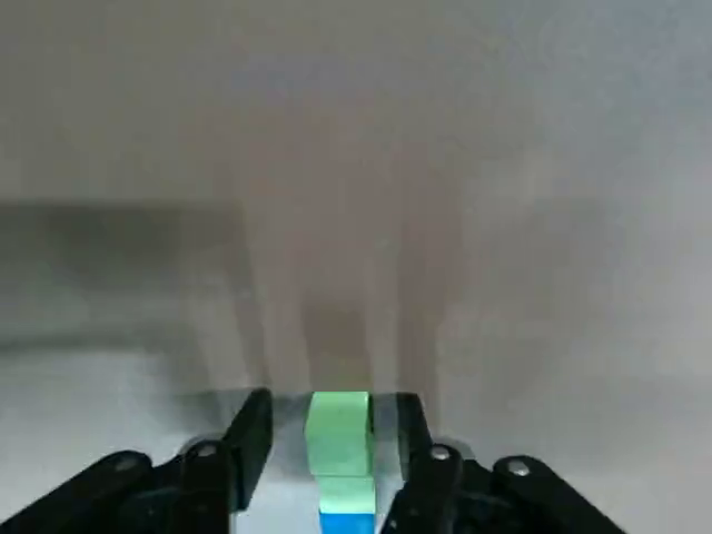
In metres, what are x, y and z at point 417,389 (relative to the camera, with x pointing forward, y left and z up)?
(0.148, -0.021, -0.040)

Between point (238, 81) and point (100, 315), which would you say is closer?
point (238, 81)

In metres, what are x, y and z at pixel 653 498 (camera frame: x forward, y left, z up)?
(0.164, -0.113, -0.087)

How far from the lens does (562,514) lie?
0.084 metres

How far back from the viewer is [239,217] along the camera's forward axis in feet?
0.411

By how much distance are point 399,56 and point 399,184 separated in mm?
32

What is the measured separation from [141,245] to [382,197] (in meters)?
0.074

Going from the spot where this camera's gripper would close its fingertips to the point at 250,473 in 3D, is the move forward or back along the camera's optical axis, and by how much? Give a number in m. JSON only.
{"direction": "back", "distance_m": 0.036}

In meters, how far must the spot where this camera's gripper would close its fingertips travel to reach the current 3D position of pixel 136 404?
0.074

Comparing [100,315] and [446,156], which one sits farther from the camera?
[100,315]

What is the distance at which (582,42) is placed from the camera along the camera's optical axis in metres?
0.102

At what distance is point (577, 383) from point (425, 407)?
0.052 metres

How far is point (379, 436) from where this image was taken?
0.520 ft

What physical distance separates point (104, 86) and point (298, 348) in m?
0.093

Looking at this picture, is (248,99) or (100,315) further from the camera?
(100,315)

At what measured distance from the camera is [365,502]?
0.486ft

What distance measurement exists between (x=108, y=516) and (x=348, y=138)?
0.105 metres

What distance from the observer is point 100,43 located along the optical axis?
0.355 feet

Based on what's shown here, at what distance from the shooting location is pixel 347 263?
13.0 cm

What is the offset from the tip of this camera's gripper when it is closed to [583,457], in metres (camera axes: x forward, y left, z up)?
(0.001, -0.091, -0.017)

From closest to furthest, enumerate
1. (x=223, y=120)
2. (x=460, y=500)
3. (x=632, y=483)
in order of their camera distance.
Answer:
(x=460, y=500), (x=223, y=120), (x=632, y=483)

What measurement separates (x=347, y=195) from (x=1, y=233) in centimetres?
10.8

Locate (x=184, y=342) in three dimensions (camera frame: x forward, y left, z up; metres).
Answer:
(0.145, 0.059, -0.023)

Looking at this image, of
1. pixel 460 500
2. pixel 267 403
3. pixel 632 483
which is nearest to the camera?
pixel 460 500

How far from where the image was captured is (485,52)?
104 millimetres

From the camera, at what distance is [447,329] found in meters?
0.138

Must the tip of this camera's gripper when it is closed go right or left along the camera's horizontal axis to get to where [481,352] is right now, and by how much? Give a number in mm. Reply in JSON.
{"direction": "right", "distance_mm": 48}
